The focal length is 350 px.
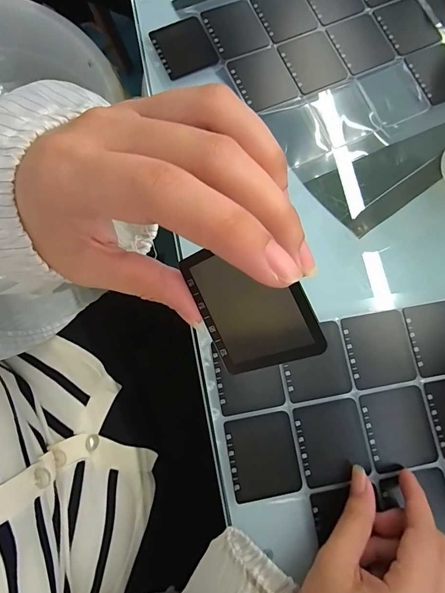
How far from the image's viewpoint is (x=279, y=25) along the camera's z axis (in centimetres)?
30.9

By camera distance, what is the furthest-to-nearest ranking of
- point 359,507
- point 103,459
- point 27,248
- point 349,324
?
point 103,459 > point 349,324 > point 359,507 > point 27,248

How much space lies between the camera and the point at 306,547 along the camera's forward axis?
267mm

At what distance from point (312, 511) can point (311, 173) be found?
0.862 feet

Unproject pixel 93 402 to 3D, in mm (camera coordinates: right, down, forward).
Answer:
(-127, 101, 356)

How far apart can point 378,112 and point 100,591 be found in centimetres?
49.4

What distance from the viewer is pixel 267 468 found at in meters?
0.272

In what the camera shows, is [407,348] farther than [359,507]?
Yes

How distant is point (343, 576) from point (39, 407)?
27.0 centimetres

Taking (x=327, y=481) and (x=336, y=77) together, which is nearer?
(x=327, y=481)

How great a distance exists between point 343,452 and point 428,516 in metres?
0.059

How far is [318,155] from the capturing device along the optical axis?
0.986 ft

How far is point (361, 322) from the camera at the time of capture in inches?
11.34

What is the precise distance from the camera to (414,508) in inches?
9.71

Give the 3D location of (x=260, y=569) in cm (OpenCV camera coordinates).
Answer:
(2.5, 18.2, 25.9)

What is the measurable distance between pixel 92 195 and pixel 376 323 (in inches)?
9.94

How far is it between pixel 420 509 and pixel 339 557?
6.1 cm

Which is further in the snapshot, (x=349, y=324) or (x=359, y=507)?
(x=349, y=324)

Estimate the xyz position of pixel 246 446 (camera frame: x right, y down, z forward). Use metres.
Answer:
(0.017, 0.108, 0.273)

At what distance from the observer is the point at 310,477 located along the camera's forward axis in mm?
273

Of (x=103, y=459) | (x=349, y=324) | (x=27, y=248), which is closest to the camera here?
(x=27, y=248)

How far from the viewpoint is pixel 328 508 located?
271 millimetres

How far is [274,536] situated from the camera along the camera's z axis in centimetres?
27.5
